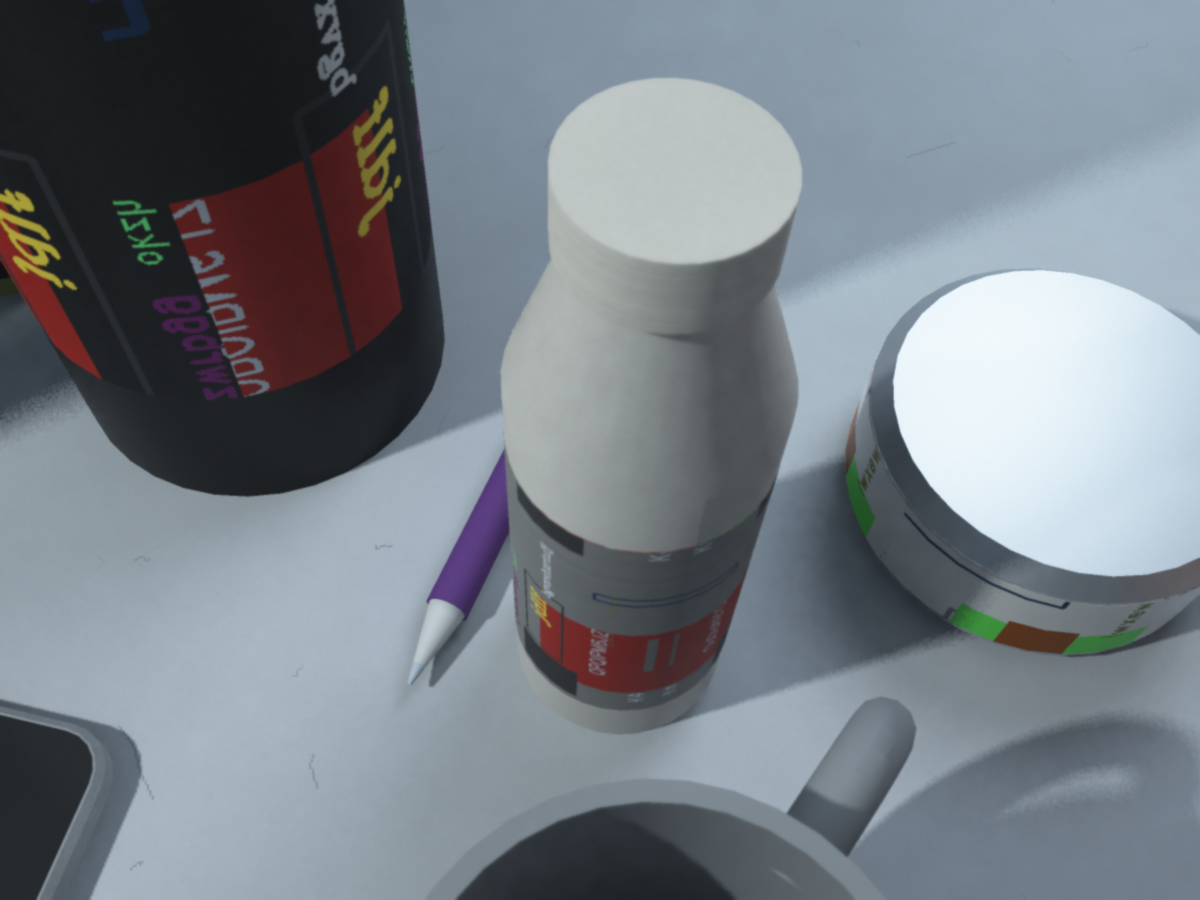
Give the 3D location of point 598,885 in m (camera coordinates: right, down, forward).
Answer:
(0.000, 0.069, 0.192)

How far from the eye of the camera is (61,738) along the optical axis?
0.782 ft

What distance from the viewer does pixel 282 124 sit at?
0.636 ft

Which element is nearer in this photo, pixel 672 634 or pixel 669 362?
pixel 669 362

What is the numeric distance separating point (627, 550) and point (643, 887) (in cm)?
5.9

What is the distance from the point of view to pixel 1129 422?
25.4 cm

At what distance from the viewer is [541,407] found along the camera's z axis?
165 mm

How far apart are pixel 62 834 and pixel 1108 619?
209 mm

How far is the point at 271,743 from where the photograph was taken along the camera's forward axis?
0.813 feet

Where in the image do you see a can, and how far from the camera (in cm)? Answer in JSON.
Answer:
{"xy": [1034, 460], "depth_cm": 24.8}

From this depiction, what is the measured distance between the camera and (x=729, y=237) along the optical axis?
0.448 ft

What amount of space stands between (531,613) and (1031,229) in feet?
0.628

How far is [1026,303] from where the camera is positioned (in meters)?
0.270

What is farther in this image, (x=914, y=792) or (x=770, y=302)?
(x=914, y=792)

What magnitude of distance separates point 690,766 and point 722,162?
0.145m

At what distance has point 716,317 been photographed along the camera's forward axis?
0.144 m

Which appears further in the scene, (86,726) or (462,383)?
(462,383)

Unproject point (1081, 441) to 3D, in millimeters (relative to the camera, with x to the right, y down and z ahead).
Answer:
(100, -2, 251)
